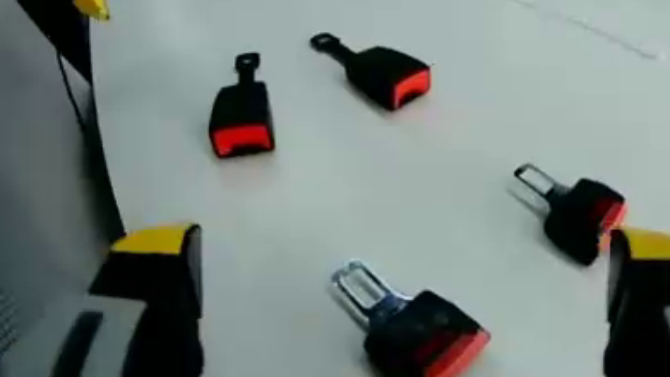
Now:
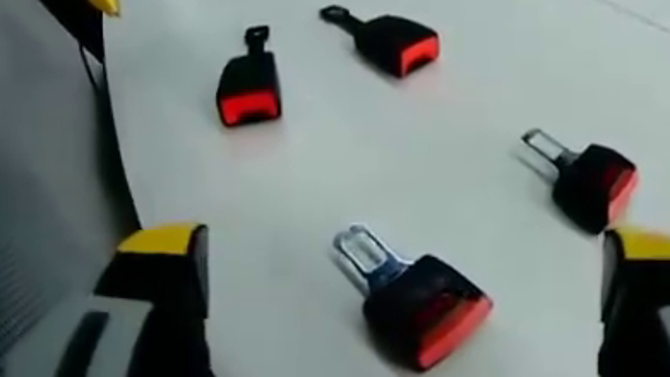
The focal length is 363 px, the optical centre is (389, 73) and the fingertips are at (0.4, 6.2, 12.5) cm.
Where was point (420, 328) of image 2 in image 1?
[421, 361]
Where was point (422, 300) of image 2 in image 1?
[422, 334]
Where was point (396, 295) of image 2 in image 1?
[396, 330]
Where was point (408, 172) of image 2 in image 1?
[403, 207]
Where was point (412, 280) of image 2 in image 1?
[411, 315]
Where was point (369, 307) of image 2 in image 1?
[370, 342]
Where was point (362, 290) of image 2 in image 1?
[362, 325]
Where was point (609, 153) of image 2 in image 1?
[598, 187]
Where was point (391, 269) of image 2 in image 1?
[390, 305]
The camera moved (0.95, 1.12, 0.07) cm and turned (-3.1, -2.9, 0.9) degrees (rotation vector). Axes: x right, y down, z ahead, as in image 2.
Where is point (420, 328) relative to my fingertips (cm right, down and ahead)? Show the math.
Same point in image 1: (421, 361)
Lens distortion: too large to triangulate
Depth ≈ 13.0 cm
Right of the camera ≈ 1.4 cm
Down from the camera ≈ 11.1 cm
From the fingertips = (right, down, depth) - fingertips = (1.4, 11.1, 13.0) - (0.4, 6.2, 12.5) = (1.0, 4.9, 0.5) cm
Would the fingertips close on that exact spot? no
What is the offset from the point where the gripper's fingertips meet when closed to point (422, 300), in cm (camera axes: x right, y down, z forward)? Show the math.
Same point in image 1: (422, 334)
Lens distortion: too large to triangulate
Depth ≈ 14.1 cm
Right of the camera ≈ 1.5 cm
Down from the camera ≈ 10.3 cm
From the fingertips = (right, down, depth) - fingertips = (1.5, 10.3, 14.1) - (0.4, 6.2, 12.5) = (1.1, 4.1, 1.6) cm
Would the fingertips close on that exact spot? no
